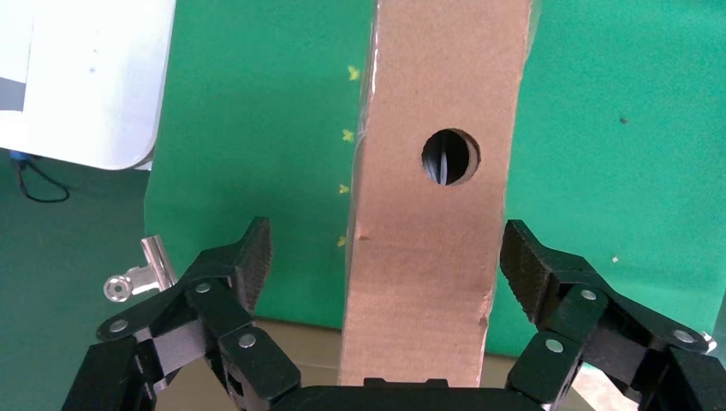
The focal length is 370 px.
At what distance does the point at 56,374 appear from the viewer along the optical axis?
432 mm

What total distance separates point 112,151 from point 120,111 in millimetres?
42

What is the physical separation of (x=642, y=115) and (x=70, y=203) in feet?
2.000

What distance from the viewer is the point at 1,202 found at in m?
0.415

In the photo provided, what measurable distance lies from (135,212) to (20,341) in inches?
8.32

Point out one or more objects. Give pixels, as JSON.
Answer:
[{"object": "box", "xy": [437, 198]}]

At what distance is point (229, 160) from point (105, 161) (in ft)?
0.447

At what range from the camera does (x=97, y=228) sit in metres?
0.412

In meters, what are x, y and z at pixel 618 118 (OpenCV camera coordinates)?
(0.247, -0.089, 0.361)

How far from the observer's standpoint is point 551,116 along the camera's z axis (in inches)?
14.22

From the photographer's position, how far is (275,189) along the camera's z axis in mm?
380

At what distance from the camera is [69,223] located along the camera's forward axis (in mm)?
414

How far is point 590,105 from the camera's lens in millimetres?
359

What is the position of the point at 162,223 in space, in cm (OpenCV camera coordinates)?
(-20.9, 1.4, 38.2)

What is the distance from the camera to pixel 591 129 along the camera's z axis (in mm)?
360
